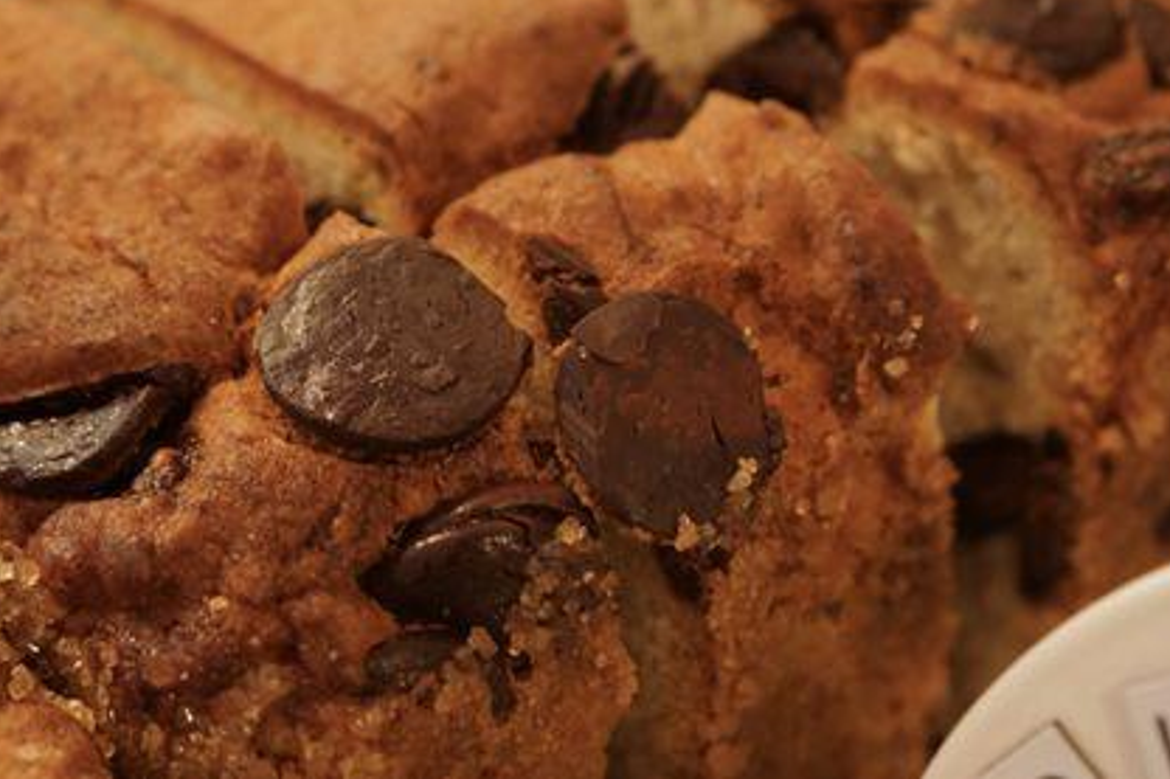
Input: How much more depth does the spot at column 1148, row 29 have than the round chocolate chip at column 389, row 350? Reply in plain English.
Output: 37 millimeters, approximately.
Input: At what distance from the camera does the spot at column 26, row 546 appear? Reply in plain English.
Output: I'd estimate 170 millimeters.
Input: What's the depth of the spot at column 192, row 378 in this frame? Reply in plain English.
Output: It's 174 millimeters away.
